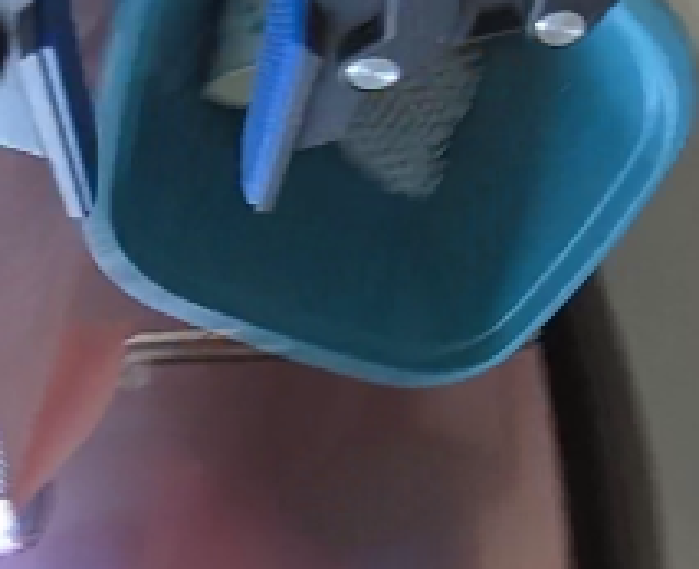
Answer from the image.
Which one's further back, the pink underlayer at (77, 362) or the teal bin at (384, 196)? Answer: pink underlayer
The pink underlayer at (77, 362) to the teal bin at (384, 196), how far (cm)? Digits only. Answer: 24.3
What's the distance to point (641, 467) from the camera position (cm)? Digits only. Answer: 44.2
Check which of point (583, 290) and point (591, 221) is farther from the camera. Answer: point (583, 290)
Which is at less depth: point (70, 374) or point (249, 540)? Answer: point (70, 374)
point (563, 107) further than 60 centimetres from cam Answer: no
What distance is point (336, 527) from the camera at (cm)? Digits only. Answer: 48.3
